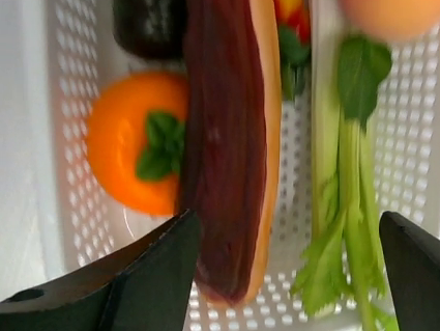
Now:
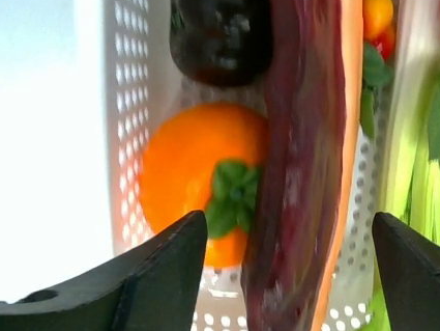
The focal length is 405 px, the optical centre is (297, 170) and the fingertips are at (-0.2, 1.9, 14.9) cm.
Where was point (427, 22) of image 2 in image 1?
[330, 3]
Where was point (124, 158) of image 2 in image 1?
[69, 112]
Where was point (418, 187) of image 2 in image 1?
[344, 150]
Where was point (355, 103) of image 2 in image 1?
[273, 71]
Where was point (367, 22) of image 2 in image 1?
[278, 5]
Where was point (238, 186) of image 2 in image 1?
[172, 140]
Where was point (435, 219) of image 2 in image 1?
[365, 182]
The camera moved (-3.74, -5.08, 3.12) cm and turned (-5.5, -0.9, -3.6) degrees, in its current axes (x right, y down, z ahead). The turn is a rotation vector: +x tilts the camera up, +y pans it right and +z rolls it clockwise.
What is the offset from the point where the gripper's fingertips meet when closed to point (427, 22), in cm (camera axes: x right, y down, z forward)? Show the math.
Match in image 1: (330, 3)
Lens distortion: small
With the camera's turn undone = (330, 3) rotated by (5.5, 0.9, 3.6) degrees = (350, -42)
Disparity in x = 350 - 427 = -77 px
Pixels from centre = 350 - 297 = 53 px
Depth = (focal length × move right - pixels from centre × move ahead) / disparity = (405 × (-3.74) - 53 × 3.12) / (-77) = (-1514.7 - 165.36) / (-77) = -1680.06 / (-77) = 21.8 cm
Right of the camera = (x - centre x) × depth / focal length = (427 - 297) × 21.8 / 405 = 7.0 cm
Down from the camera = (y - centre y) × depth / focal length = (22 - 170) × 21.8 / 405 = -8.0 cm
From the fingertips = (right, down, depth) - fingertips = (7.0, -8.0, 21.8) - (-0.2, 1.9, 14.9) = (7.2, -9.9, 6.9) cm
Between the fingers? no
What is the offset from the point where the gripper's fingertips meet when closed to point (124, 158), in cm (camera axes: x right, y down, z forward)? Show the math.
Match in image 1: (69, 112)
Lens distortion: small
With the camera's turn undone = (69, 112) rotated by (5.5, 0.9, 3.6) degrees = (78, 58)
Disparity in y = 58 - 158 = -100 px
Pixels from centre = 58 - 170 = -112 px
Depth = (focal length × move down - pixels from centre × move ahead) / disparity = (405 × (-5.08) - (-112) × 3.12) / (-100) = (-2057.4 - (-349.44)) / (-100) = -1707.96 / (-100) = 17.1 cm
Right of the camera = (x - centre x) × depth / focal length = (124 - 297) × 17.1 / 405 = -7.3 cm
Down from the camera = (y - centre y) × depth / focal length = (158 - 170) × 17.1 / 405 = -0.5 cm
From the fingertips = (right, down, depth) - fingertips = (-7.3, -0.5, 17.1) - (-0.2, 1.9, 14.9) = (-7.1, -2.4, 2.2) cm
Between the fingers? no
